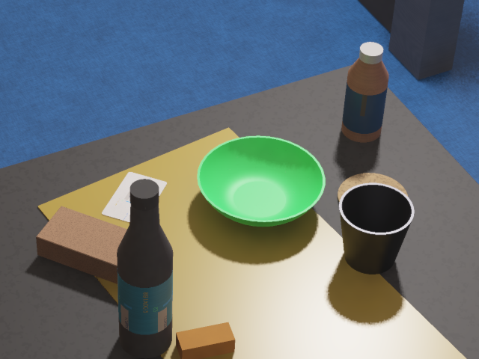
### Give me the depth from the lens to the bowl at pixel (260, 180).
1.76 m

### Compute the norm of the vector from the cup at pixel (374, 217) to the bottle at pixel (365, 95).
0.19 m

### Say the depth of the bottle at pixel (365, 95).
1.78 m

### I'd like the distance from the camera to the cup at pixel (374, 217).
1.67 m

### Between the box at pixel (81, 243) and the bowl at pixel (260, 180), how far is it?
0.26 m

